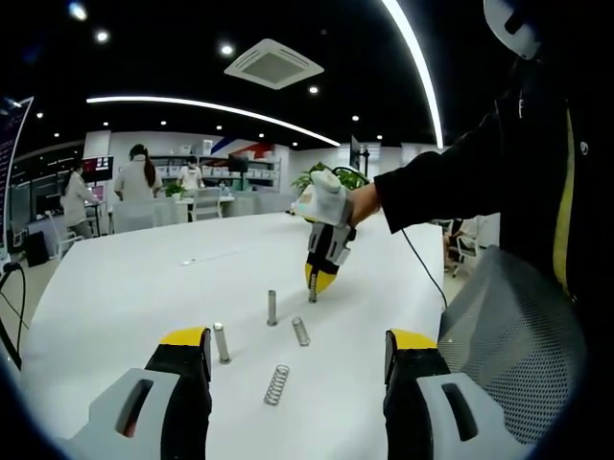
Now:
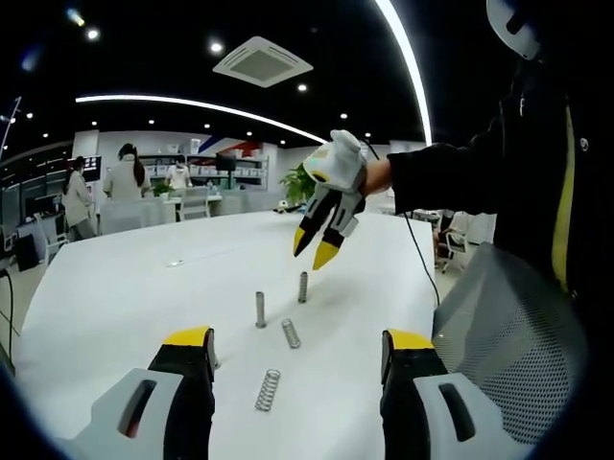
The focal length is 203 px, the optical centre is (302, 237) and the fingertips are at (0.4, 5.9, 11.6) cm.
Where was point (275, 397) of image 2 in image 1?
[283, 392]
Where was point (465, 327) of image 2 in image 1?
[470, 329]
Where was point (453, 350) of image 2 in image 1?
[458, 351]
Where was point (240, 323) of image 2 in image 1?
[251, 320]
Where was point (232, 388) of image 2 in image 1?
[242, 382]
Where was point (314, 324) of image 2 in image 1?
[323, 323]
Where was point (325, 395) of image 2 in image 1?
[332, 391]
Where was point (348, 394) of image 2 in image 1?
[354, 392]
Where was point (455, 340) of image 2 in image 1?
[460, 342]
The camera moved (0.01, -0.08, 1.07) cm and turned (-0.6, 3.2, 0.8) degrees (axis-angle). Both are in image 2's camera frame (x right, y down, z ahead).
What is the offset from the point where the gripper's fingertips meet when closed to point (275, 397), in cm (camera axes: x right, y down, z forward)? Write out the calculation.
Match in image 1: (283, 392)
Lens distortion: too large to triangulate
Depth ≈ 16.2 cm
Right of the camera ≈ -2.8 cm
Down from the camera ≈ 16.8 cm
From the fingertips = (right, down, depth) − fingertips = (-2.8, 16.8, 16.2) − (0.4, 5.9, 11.6) = (-3.2, 10.9, 4.6) cm
Between the fingers? no
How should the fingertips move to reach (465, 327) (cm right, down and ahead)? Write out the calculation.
Match in image 1: (470, 329)
Lens distortion: too large to triangulate
Depth ≈ 20.6 cm
Right of the camera ≈ 24.3 cm
Down from the camera ≈ 13.5 cm
From the fingertips = (right, down, depth) − fingertips = (24.3, 13.5, 20.6) − (0.4, 5.9, 11.6) = (23.9, 7.6, 9.0) cm
Between the fingers? no
